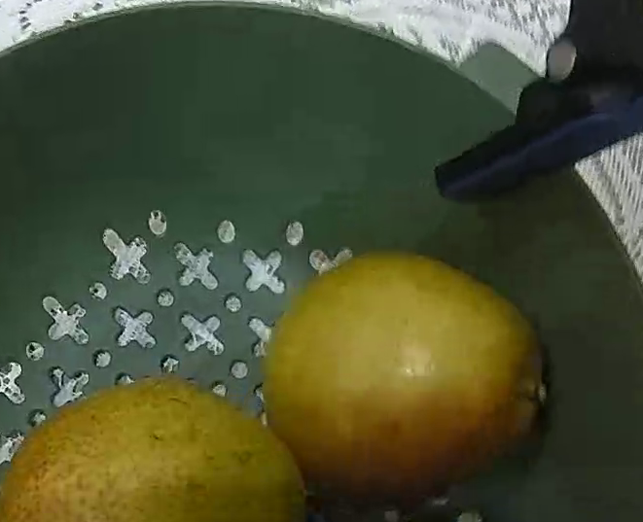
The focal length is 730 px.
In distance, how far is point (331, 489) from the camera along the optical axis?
0.164 metres

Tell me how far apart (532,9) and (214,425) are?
0.218 meters

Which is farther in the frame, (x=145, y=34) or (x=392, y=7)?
(x=392, y=7)

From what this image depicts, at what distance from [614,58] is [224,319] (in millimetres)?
140

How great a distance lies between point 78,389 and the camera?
0.205 m

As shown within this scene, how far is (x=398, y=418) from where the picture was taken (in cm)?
15.4

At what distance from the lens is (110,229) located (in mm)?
209

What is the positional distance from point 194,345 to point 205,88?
7.8 cm

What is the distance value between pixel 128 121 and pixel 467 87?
8.5 centimetres

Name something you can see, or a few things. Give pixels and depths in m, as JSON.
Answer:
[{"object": "bowl", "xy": [54, 156], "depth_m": 0.177}]

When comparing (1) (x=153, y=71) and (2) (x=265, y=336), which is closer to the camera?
(1) (x=153, y=71)

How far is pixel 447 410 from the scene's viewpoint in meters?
0.153

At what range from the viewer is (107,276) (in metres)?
0.214

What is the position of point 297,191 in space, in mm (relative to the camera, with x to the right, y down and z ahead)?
(-7, -20, 207)

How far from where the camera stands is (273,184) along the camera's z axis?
0.206 metres

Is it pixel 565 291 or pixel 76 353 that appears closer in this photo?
pixel 565 291

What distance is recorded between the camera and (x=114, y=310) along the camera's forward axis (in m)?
0.213

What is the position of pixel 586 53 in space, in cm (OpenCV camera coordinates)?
(4.8, -3.6, 11.8)
